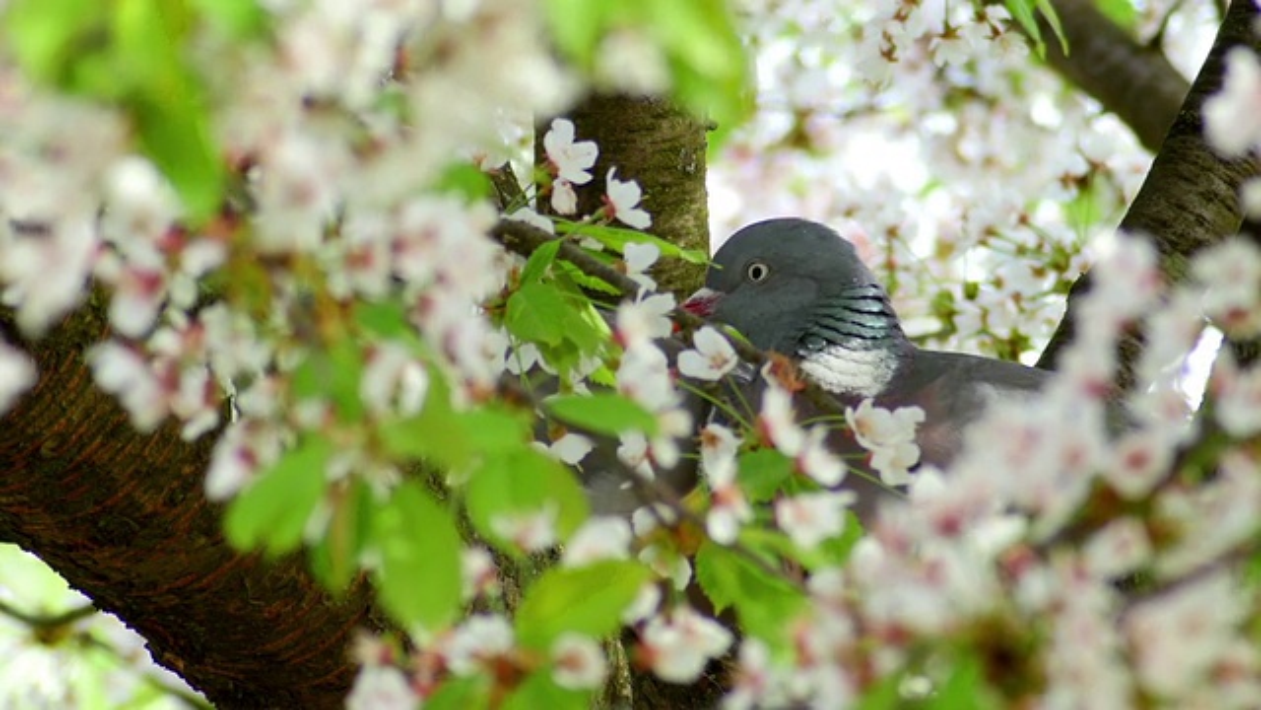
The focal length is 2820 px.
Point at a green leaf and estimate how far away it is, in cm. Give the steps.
Position in the image: (629, 237)
Opposite edges: (556, 223), (708, 257)
Size in the image = sqrt((708 - 556)**2 + (257 - 223)**2) = 156 px
Actual size ~ 5.3 cm
Distance = focal length * actual size / size in the image = 2820 * 5.3 / 156 = 95.8 cm
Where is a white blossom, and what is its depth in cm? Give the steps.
Position in the image: (682, 643)
Opposite edges: (643, 651), (730, 634)
Size in the image = sqrt((730 - 643)**2 + (651 - 634)**2) = 89 px
Actual size ~ 2.3 cm
Distance = focal length * actual size / size in the image = 2820 * 2.3 / 89 = 72.9 cm
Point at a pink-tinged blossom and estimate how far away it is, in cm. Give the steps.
Position in the image: (1185, 634)
Opposite edges: (1139, 679), (1236, 580)
Size in the image = sqrt((1236 - 1139)**2 + (679 - 580)**2) = 139 px
Actual size ~ 3.2 cm
Distance = focal length * actual size / size in the image = 2820 * 3.2 / 139 = 64.9 cm
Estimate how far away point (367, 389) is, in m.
0.689
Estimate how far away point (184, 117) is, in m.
0.662
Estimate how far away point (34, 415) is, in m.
0.948
